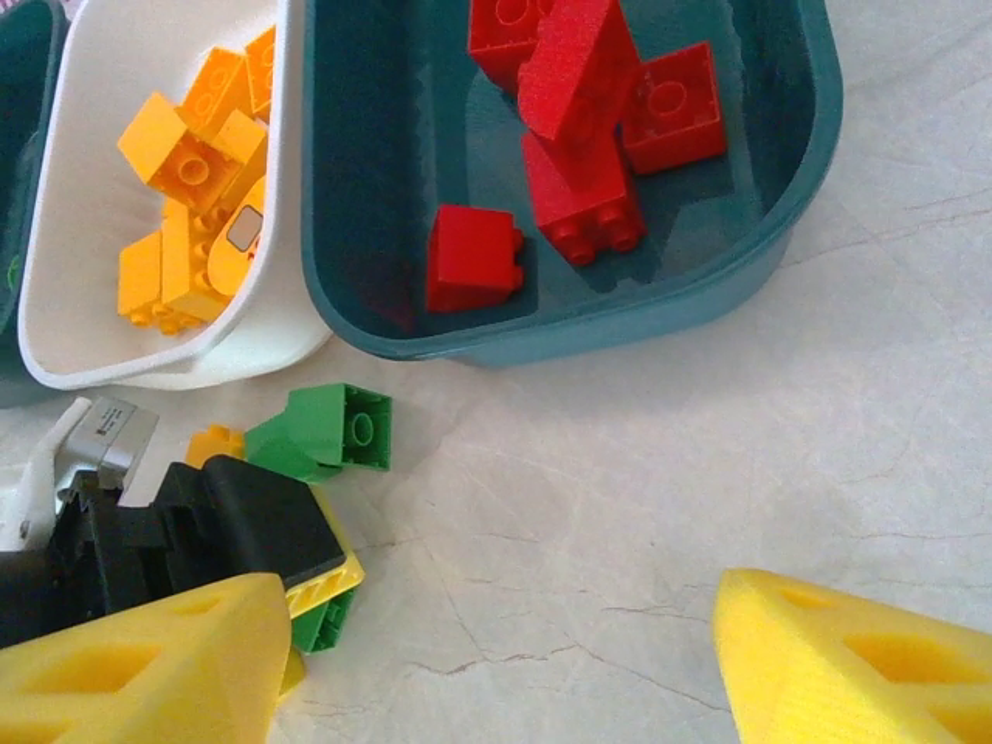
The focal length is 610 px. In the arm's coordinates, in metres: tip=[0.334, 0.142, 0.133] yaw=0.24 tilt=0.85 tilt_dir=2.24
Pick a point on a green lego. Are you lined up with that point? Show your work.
Green lego: at (324, 433)
Where the gripper would land if lowered straight down: (656, 578)
Error right in the image: about -0.114 m
Error up in the image: about 0.053 m
Image right, in the arm's axes = (cos(yaw), sin(yaw)) = (cos(0.24), sin(0.24)) = (0.971, 0.238)
Image up, in the arm's axes = (-sin(yaw), cos(yaw)) = (-0.238, 0.971)
Move = error right * image right + error up * image up = -0.114 * (0.971, 0.238) + 0.053 * (-0.238, 0.971) = (-0.123, 0.024) m
Goal = tip + move = (0.334, 0.142) + (-0.123, 0.024) = (0.211, 0.166) m
Length of the move = sqrt((-0.123)^2 + 0.024^2) = 0.125 m
Lined up (within 0.02 m)? 0.125 >= 0.02, so no
